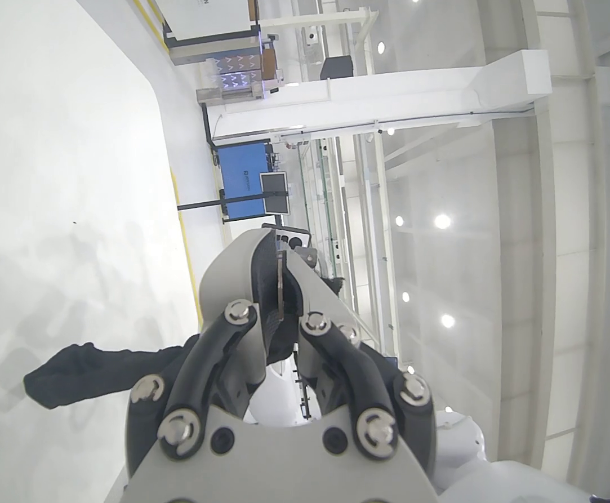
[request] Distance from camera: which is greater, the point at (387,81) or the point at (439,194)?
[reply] the point at (439,194)
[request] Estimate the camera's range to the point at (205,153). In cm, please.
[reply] 396 centimetres
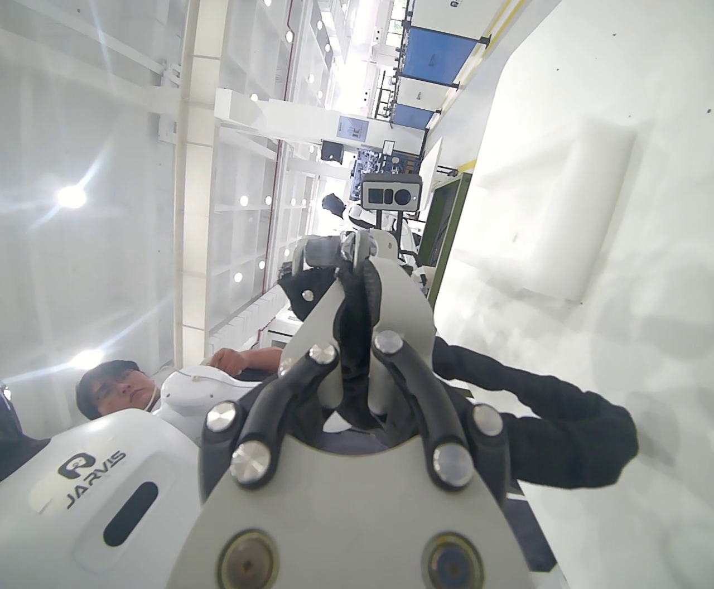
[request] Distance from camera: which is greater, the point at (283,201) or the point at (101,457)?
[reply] the point at (283,201)
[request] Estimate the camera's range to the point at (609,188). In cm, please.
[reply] 22 centimetres
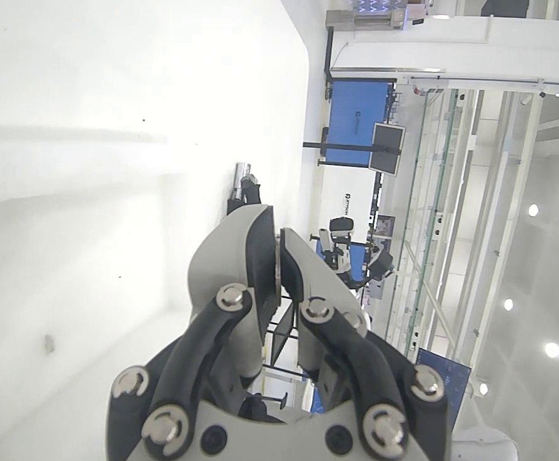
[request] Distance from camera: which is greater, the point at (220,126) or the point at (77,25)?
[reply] the point at (220,126)
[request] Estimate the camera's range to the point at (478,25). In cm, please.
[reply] 334 centimetres
